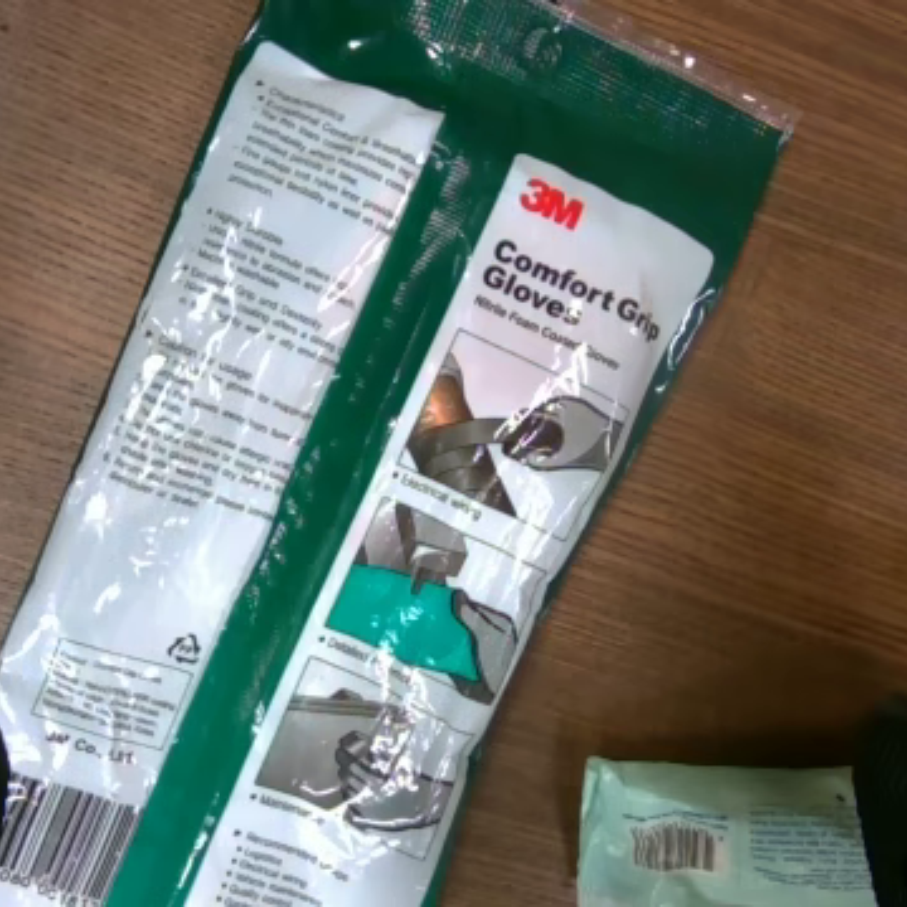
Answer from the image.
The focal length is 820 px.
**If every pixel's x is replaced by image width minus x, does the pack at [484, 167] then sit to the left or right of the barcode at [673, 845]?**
Right.

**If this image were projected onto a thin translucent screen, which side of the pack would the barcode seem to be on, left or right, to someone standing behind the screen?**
Left.

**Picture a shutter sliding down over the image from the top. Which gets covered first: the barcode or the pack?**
The pack.

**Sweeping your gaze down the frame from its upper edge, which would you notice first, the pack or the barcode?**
The pack.

